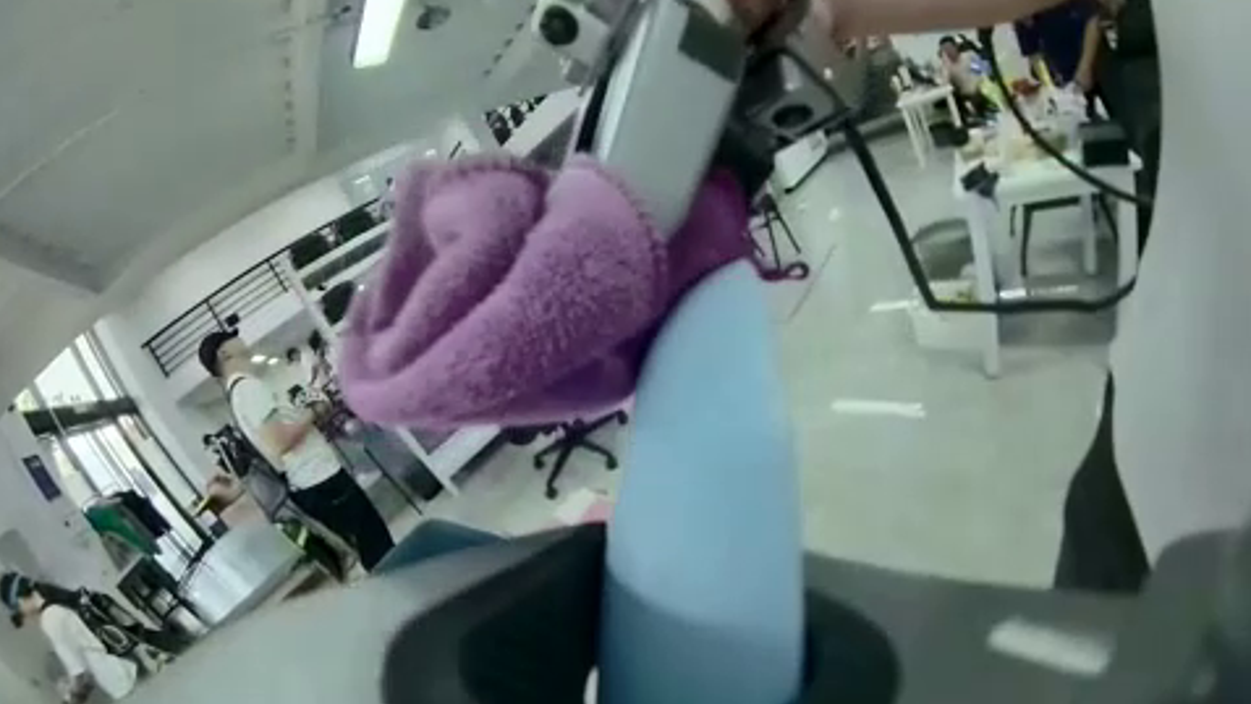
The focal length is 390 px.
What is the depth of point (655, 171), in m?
0.095
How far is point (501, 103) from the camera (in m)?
3.468
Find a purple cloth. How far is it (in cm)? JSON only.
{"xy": [516, 302], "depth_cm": 8.1}
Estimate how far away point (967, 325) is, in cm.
115.7
